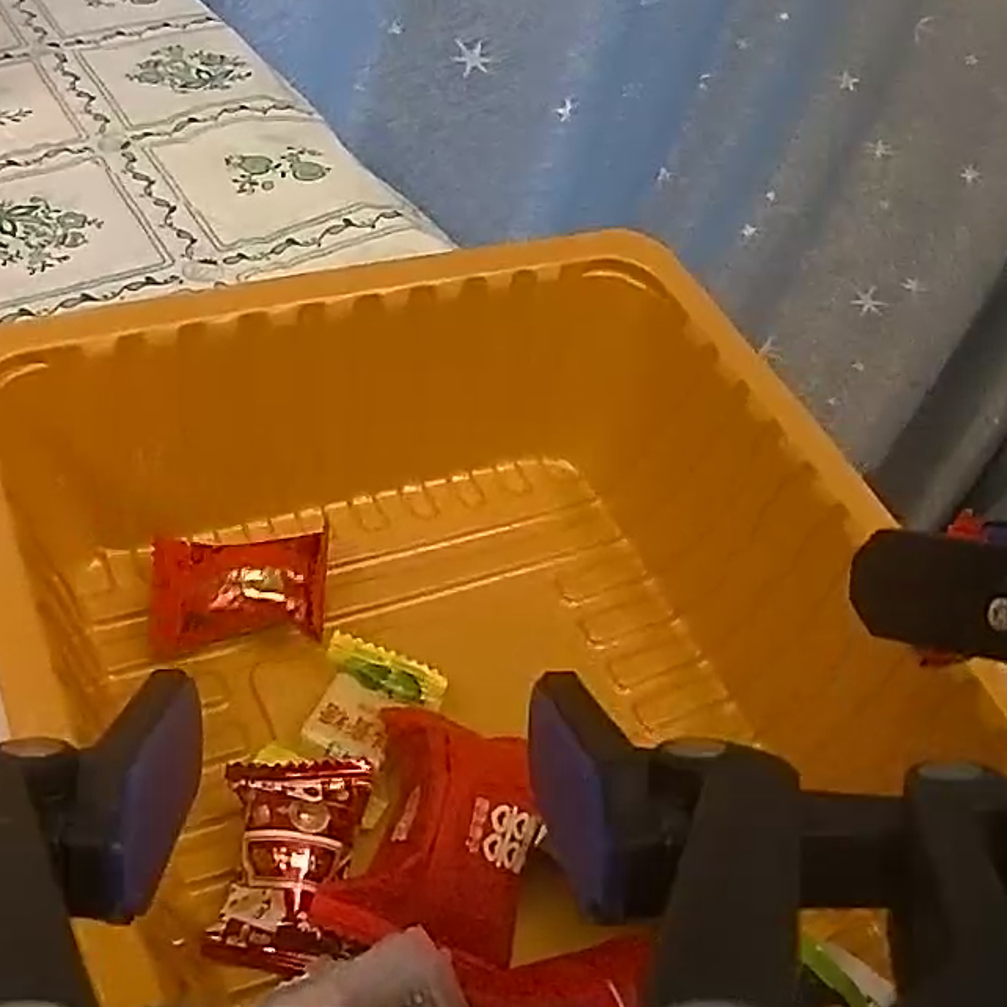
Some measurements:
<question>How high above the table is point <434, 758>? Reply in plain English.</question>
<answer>Measured up from the table, point <434, 758> is at 2.4 cm.</answer>
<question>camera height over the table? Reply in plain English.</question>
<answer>The lens's height over the table is 25.5 cm.</answer>
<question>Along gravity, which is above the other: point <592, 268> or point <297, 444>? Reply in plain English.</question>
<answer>The one that's higher is point <592, 268>.</answer>
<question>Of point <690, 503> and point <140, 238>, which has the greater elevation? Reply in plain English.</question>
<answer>Of point <690, 503> and point <140, 238>, point <690, 503> is higher.</answer>
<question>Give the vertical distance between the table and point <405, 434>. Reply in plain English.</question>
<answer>Point <405, 434> is 1.7 cm above the table.</answer>
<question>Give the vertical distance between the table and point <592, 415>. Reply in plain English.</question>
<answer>Relative to the table, the height of point <592, 415> is 1.7 cm.</answer>
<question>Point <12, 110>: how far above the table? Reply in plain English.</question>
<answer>Measured up from the table, point <12, 110> is at 0.0 cm.</answer>
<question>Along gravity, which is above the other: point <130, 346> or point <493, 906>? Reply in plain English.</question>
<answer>The one that's higher is point <130, 346>.</answer>
